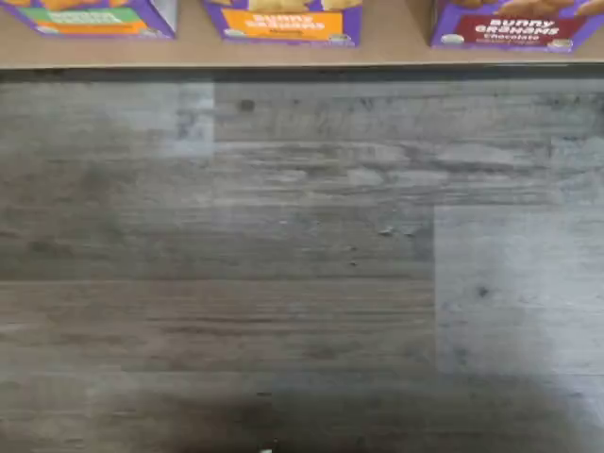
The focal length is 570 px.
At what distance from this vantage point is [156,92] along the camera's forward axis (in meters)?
0.653

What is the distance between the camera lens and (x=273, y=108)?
0.645m

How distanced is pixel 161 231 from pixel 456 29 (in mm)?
373

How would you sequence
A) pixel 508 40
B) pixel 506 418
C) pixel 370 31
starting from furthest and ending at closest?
1. pixel 506 418
2. pixel 370 31
3. pixel 508 40

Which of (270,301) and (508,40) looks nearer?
(508,40)

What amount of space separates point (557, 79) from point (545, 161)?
0.091m

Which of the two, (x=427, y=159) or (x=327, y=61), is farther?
(x=427, y=159)

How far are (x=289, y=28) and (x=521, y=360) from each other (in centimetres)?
41.9

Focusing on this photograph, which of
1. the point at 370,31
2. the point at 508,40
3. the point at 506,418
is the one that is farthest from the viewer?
the point at 506,418

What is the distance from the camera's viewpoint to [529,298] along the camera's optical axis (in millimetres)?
620

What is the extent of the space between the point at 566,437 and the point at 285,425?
303 mm

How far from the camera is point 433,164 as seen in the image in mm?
632

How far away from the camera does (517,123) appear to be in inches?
24.75

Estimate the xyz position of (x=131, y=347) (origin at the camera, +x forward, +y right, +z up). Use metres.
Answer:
(0.643, -0.201, -0.125)

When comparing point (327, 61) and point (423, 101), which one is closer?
point (327, 61)

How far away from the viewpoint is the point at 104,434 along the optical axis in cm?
64.1

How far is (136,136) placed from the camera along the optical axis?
652 millimetres

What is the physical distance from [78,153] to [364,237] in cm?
34.0

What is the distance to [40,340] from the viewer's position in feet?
2.129

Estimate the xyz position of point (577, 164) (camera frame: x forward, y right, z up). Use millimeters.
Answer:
(623, 290, 78)

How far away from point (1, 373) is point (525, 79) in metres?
0.672

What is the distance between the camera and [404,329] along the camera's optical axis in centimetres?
62.6

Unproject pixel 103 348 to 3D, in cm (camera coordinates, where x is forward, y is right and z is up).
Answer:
(64.5, -23.3, -12.6)
